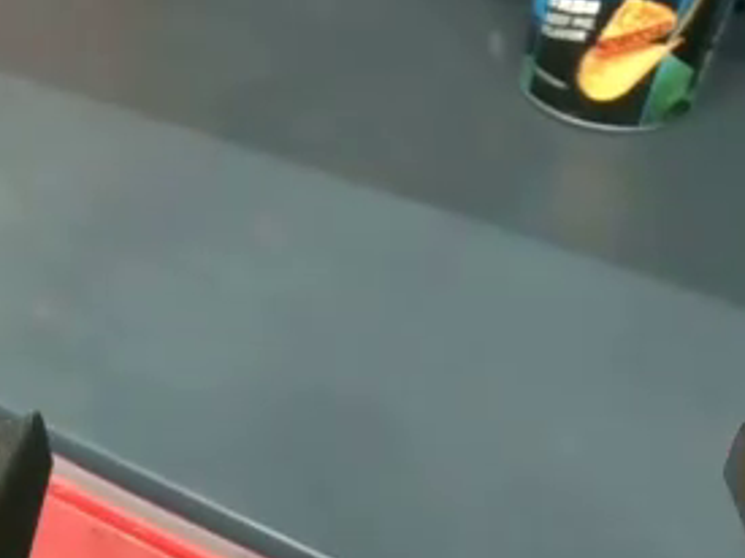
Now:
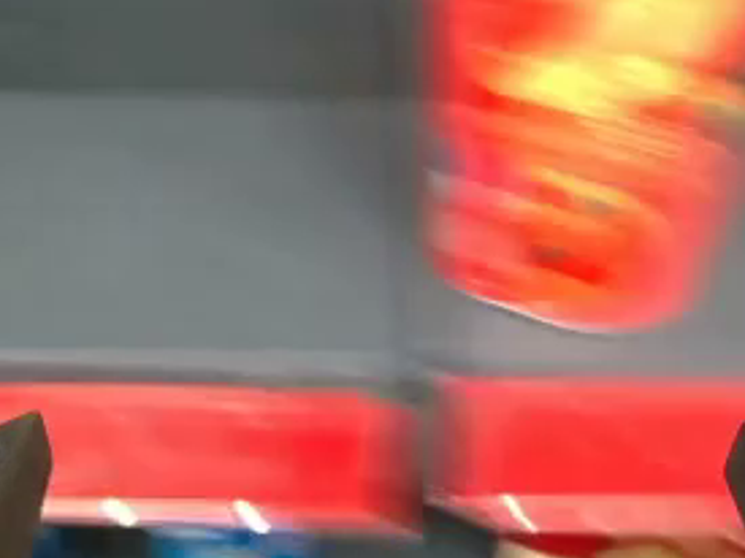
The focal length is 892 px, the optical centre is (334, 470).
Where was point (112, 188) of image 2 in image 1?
out of view
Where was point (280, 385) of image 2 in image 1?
out of view
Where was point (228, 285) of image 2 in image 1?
out of view
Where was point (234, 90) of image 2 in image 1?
out of view
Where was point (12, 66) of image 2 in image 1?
out of view
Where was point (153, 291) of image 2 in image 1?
out of view
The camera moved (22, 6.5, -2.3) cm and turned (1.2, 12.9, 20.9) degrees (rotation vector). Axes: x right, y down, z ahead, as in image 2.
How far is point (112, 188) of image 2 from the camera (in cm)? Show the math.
In image 1: out of view, so can't triangulate
Depth ≈ 33.0 cm
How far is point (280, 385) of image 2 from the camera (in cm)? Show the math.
In image 1: out of view, so can't triangulate
Depth ≈ 28.0 cm
